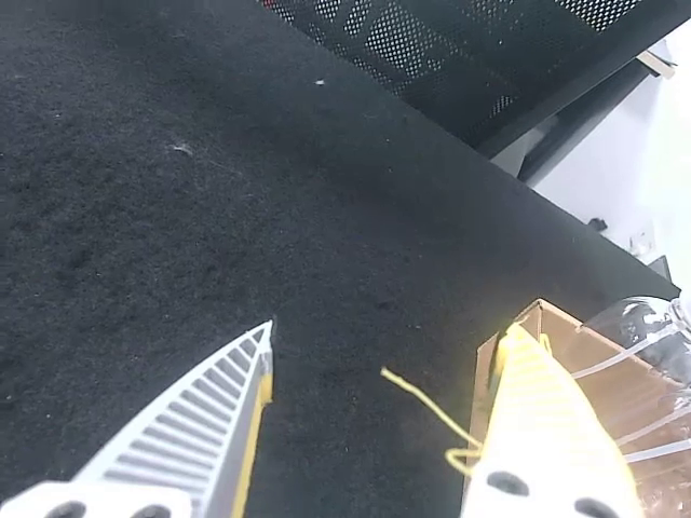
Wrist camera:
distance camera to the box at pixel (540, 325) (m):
0.241
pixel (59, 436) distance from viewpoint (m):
0.169
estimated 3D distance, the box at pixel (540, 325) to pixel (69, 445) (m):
0.207
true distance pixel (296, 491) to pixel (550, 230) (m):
0.293
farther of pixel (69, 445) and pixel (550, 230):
pixel (550, 230)
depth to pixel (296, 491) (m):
0.191
